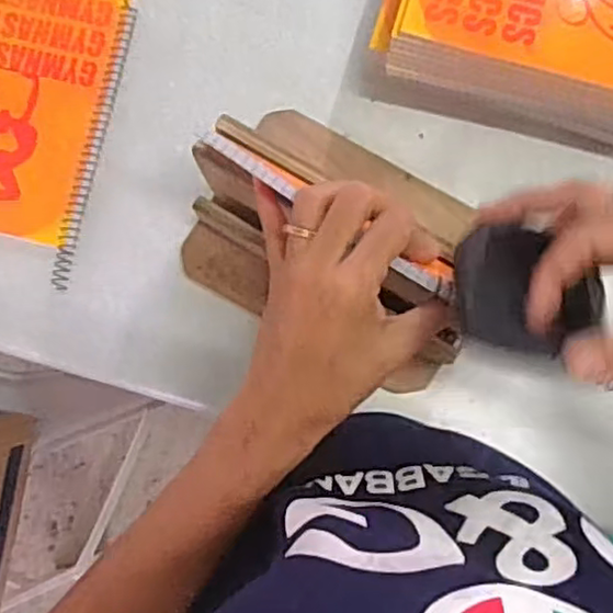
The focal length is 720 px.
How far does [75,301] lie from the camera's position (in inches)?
20.03

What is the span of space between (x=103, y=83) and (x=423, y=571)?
397 millimetres

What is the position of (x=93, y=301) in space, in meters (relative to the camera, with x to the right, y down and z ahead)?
(-0.154, -0.005, 0.510)

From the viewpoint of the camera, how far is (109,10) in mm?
511

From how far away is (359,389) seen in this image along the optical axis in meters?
0.367

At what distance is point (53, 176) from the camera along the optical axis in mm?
506

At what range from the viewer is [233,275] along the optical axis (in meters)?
0.503

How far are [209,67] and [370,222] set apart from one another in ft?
0.770

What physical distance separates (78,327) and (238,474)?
205mm

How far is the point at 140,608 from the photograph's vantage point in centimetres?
34.3

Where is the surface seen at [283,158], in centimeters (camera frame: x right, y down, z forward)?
(-1.5, -8.5, 40.6)

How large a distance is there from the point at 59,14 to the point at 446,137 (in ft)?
0.965

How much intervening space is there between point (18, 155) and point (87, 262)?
0.093 m

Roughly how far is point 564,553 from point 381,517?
0.078 metres

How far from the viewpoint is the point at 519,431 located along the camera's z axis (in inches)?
20.12

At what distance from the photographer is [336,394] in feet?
1.192

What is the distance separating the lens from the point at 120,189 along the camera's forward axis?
512 millimetres

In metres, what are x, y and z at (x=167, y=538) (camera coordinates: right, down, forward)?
(-0.069, 0.112, 0.354)
